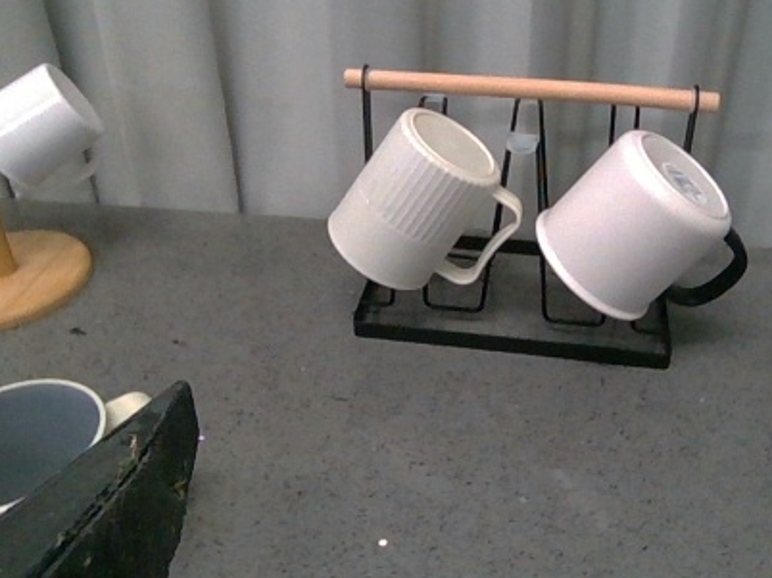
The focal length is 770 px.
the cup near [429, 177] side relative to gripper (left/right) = Left
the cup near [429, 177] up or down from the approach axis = Down
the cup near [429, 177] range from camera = 46.9 cm
